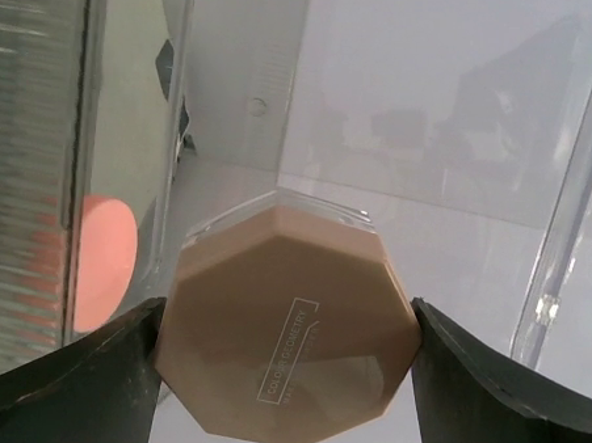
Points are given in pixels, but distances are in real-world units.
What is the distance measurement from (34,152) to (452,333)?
107 millimetres

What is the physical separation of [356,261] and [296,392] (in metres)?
0.039

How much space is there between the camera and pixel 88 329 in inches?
7.98

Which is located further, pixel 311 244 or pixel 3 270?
pixel 3 270

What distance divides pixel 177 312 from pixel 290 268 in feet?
0.094

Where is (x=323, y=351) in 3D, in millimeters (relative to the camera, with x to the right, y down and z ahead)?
(7, 32, 123)

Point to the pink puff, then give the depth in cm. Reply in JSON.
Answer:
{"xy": [105, 265], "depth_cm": 20.5}

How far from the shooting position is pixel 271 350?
0.122 meters

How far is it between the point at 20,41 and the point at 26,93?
0.039 feet

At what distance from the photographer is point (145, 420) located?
0.118m

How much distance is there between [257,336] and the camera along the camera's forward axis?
0.394 feet

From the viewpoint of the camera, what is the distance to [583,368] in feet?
1.672

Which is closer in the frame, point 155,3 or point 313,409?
point 313,409

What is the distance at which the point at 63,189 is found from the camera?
0.417 feet

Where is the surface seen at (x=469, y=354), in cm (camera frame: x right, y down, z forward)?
(3.4, 2.6, 9.7)

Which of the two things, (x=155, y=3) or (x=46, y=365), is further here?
(x=155, y=3)

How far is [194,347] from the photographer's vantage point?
12.1 centimetres

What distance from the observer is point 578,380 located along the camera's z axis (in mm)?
503
